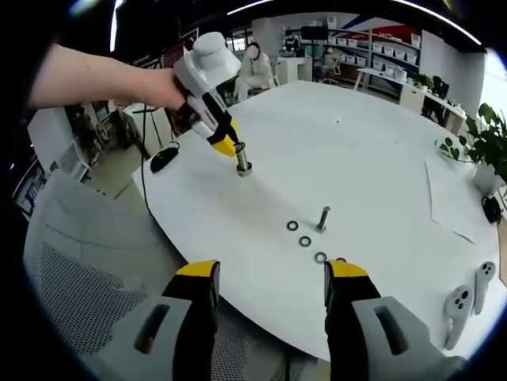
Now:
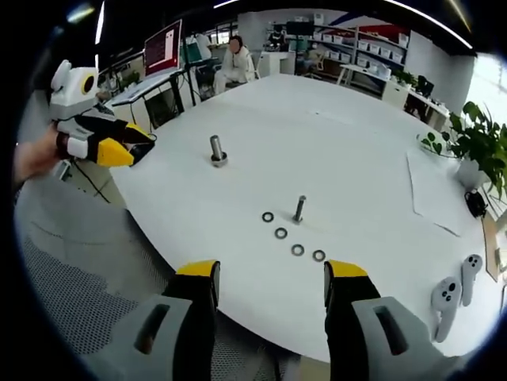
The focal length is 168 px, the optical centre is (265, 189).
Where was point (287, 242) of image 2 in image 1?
[311, 250]
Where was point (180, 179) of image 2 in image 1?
[205, 187]
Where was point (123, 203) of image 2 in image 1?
[145, 207]
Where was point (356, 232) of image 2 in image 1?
[376, 240]
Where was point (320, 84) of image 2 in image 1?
[339, 90]
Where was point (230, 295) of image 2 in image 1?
[253, 300]
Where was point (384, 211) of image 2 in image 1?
[403, 220]
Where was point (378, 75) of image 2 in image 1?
[394, 78]
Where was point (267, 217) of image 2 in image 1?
[291, 225]
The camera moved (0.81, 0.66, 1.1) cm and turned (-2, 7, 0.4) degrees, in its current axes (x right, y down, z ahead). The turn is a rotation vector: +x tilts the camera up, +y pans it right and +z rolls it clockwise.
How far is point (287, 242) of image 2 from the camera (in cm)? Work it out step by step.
Match in image 1: (311, 250)
Lens distortion: too large to triangulate
Depth by eye ≈ 23.9 cm
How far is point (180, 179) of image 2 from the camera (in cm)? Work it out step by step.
Match in image 1: (205, 187)
Lens distortion: too large to triangulate
Depth by eye ≈ 33.1 cm
